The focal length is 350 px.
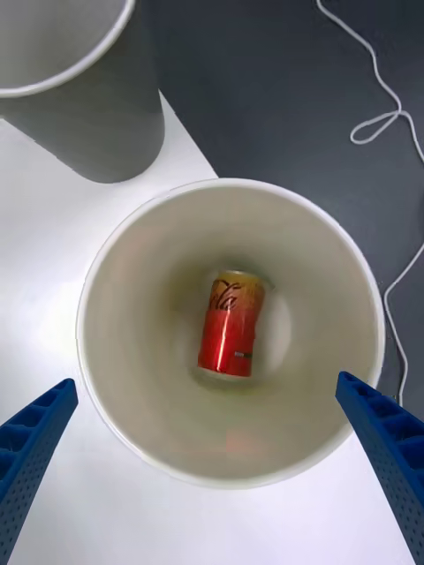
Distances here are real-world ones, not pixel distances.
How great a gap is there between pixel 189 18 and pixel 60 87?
1359mm

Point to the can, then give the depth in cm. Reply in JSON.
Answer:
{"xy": [231, 324], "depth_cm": 38.1}

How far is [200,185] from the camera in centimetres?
24.6

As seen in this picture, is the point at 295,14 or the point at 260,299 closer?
the point at 260,299

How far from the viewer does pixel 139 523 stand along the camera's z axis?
43.9 centimetres

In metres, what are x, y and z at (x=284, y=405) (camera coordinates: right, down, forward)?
(0.070, 0.110, 0.318)

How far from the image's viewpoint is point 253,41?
1.31m

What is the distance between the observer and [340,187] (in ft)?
3.94

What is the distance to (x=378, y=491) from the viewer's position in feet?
1.39

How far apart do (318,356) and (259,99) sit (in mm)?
1210

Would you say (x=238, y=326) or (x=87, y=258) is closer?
(x=238, y=326)

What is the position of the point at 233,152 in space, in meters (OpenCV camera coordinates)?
(0.090, -0.479, 1.247)

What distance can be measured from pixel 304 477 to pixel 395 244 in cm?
96.7

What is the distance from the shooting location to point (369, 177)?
47.21 inches

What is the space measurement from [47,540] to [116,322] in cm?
35.5

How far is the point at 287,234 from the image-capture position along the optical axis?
291 mm

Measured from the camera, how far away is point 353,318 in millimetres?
263
